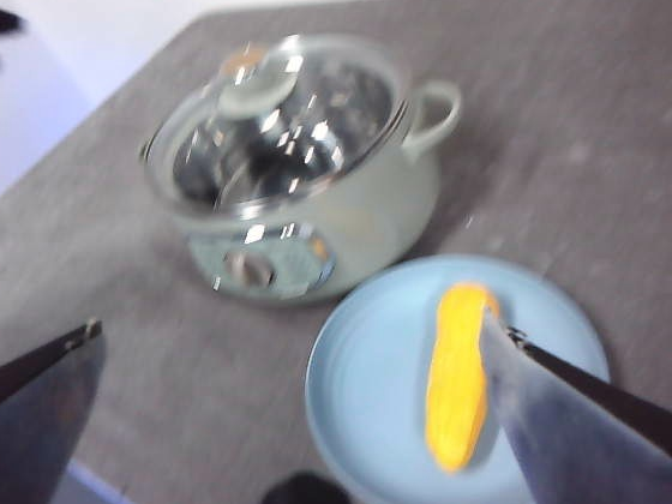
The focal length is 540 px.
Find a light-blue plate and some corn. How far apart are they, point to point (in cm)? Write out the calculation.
Light-blue plate: at (372, 353), depth ~ 42.4 cm
Corn: at (457, 377), depth ~ 35.4 cm
Gap in the image plane ~ 4.6 cm
Depth gap = 42.4 - 35.4 = 7.0 cm
Distance = sqrt(gap in the image plane**2 + depth gap**2) = sqrt(4.6**2 + 7.0**2) = 8.4 cm
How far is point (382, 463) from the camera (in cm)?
36.4
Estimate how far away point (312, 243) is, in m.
0.40
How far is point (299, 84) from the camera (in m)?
0.52
